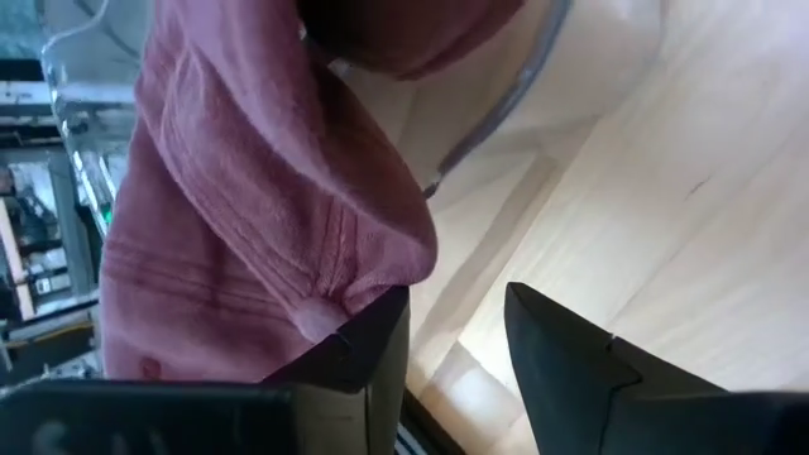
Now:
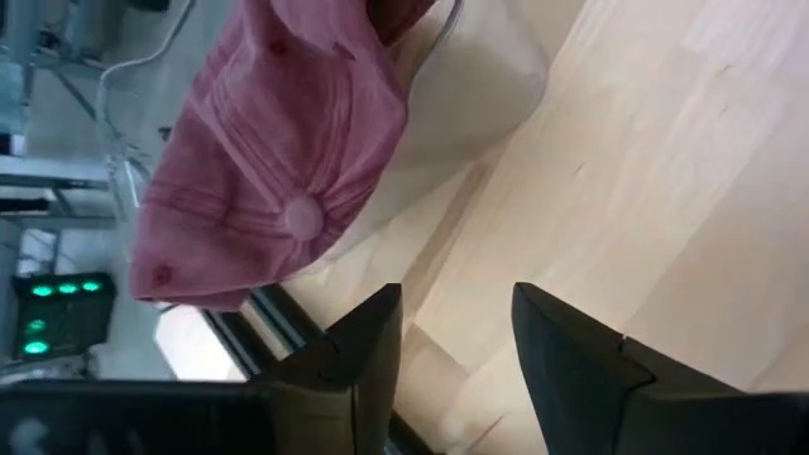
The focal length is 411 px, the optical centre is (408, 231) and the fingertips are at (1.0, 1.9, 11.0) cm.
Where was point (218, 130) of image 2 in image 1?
[181, 183]
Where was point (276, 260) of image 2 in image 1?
[292, 349]
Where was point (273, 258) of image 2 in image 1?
[288, 346]
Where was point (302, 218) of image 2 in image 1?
[320, 327]
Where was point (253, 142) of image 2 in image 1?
[232, 218]
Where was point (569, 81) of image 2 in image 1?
[697, 42]
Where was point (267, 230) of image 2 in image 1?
[272, 310]
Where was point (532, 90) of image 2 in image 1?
[641, 54]
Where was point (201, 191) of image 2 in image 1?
[175, 257]
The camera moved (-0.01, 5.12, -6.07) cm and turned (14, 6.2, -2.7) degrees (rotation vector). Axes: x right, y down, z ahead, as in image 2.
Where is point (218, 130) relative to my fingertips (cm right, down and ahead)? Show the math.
Same point in image 1: (181, 183)
Lens distortion: small
Corrected for the turn = (181, 183) rotated by (-14, -6.2, 2.7) degrees = (120, 272)
Disparity in y = 272 - 130 = 142 px
Pixels from centre = 272 - 231 = 41 px
Depth = (focal length * move down - pixels from centre * move ahead) / disparity = (411 * 5.12 - 41 * (-6.07)) / 142 = (2104.32 - (-248.87)) / 142 = 2353.19 / 142 = 16.6 cm
Right of the camera = (x - centre x) * depth / focal length = (218 - 408) * 16.6 / 411 = -7.7 cm
Down from the camera = (y - centre y) * depth / focal length = (130 - 231) * 16.6 / 411 = -4.1 cm
From the fingertips = (right, down, depth) - fingertips = (-7.7, -4.1, 16.6) - (1.0, 1.9, 11.0) = (-8.7, -6.0, 5.6) cm
Between the fingers? no
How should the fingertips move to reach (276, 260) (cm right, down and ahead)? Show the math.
Same point in image 1: (292, 349)
Lens distortion: small
Corrected for the turn = (292, 349) rotated by (-14, -6.2, 2.7) degrees = (217, 468)
Disparity in y = 468 - 260 = 208 px
Pixels from centre = 468 - 231 = 237 px
Depth = (focal length * move down - pixels from centre * move ahead) / disparity = (411 * 5.12 - 237 * (-6.07)) / 208 = (2104.32 - (-1438.59)) / 208 = 3542.91 / 208 = 17.0 cm
Right of the camera = (x - centre x) * depth / focal length = (276 - 408) * 17.0 / 411 = -5.5 cm
Down from the camera = (y - centre y) * depth / focal length = (260 - 231) * 17.0 / 411 = 1.2 cm
From the fingertips = (right, down, depth) - fingertips = (-5.5, 1.2, 17.0) - (1.0, 1.9, 11.0) = (-6.5, -0.7, 6.0) cm
Between the fingers? no
